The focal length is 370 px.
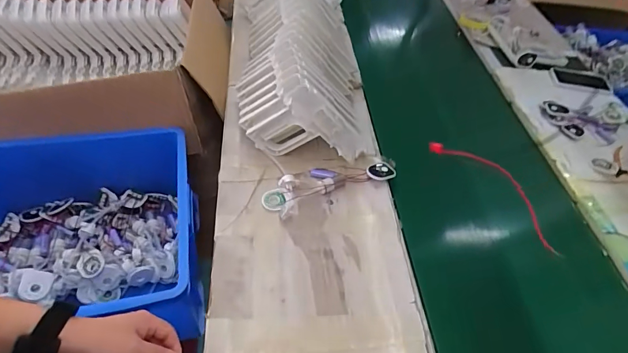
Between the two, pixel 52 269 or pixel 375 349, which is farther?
pixel 52 269

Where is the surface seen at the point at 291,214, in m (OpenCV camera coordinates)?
(-0.042, 0.073, 0.704)

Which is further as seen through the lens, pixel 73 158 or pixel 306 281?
pixel 73 158

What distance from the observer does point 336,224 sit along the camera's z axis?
0.713 m

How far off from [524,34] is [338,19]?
652 millimetres

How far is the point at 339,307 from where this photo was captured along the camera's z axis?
606mm

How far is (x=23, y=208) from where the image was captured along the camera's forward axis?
881 mm

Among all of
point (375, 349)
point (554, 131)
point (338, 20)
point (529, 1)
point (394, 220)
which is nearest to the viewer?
point (375, 349)

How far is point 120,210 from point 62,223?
121mm

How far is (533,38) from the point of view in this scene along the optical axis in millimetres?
1253

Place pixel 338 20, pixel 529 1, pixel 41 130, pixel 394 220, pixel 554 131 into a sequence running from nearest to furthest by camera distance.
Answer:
pixel 394 220, pixel 41 130, pixel 554 131, pixel 338 20, pixel 529 1

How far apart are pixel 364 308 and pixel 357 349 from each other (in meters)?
0.068

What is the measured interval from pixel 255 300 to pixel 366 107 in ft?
2.012

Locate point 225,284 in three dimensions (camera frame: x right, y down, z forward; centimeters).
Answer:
(-14.2, 17.4, 59.8)

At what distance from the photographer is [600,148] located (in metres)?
0.888

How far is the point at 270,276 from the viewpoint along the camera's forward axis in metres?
0.610

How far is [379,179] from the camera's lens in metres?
0.758

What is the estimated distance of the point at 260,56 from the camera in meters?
0.859

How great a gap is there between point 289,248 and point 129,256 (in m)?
0.366

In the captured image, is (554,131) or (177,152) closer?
(177,152)

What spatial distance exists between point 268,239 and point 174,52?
2.233 ft

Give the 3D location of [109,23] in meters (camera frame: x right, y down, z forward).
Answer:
(-0.518, -0.386, 0.964)

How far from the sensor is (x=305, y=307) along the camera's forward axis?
0.598 meters
